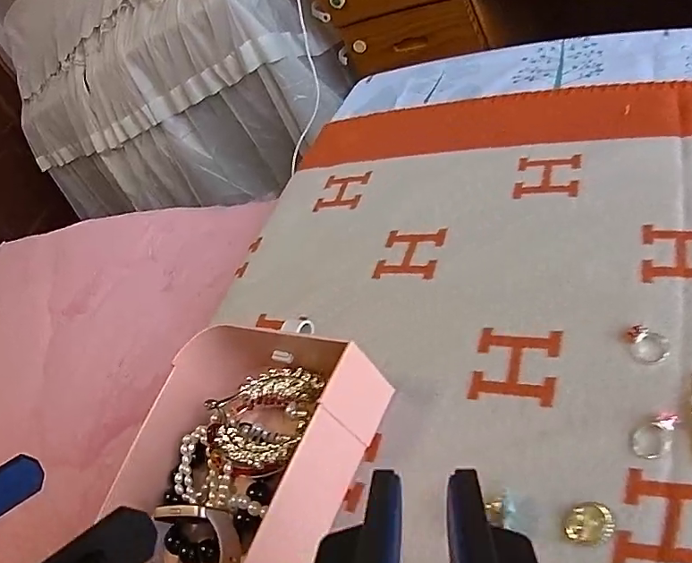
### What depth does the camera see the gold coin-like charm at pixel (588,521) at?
0.195 meters

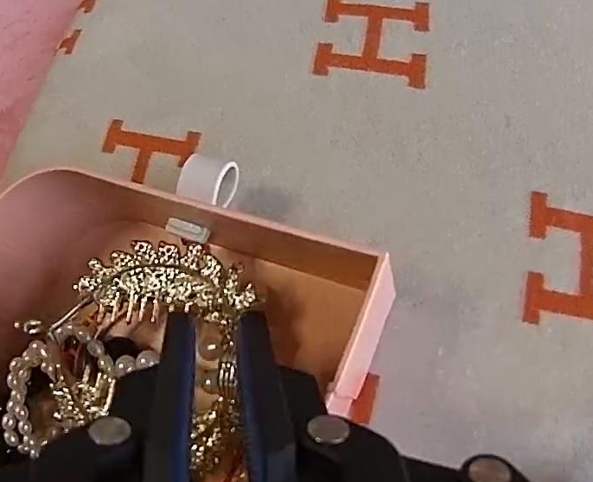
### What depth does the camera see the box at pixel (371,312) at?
0.130 meters

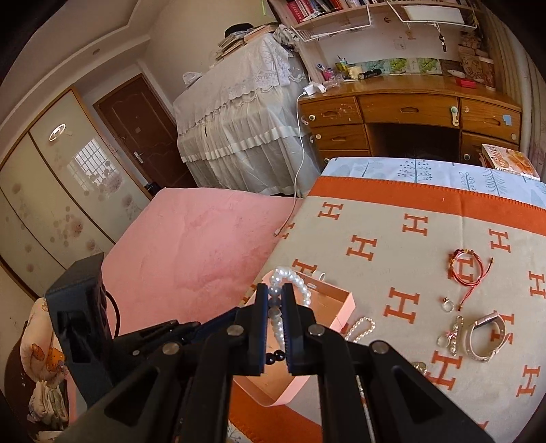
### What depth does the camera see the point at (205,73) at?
1.368 meters

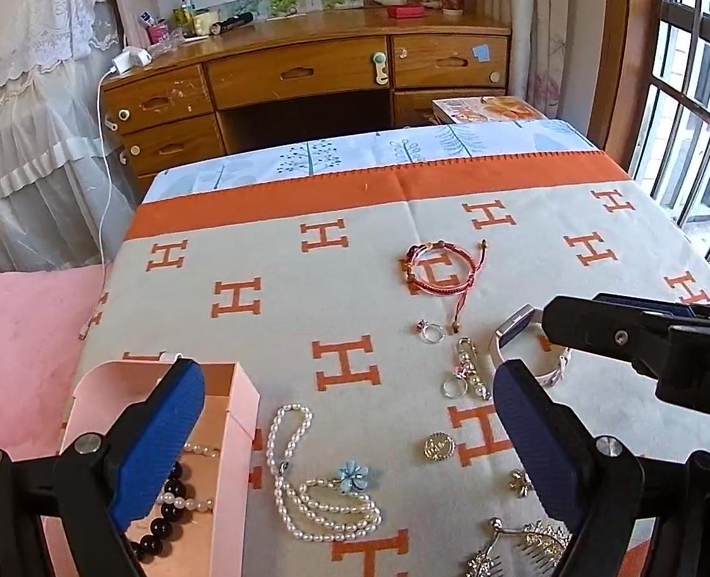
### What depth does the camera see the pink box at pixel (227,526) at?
0.184 meters

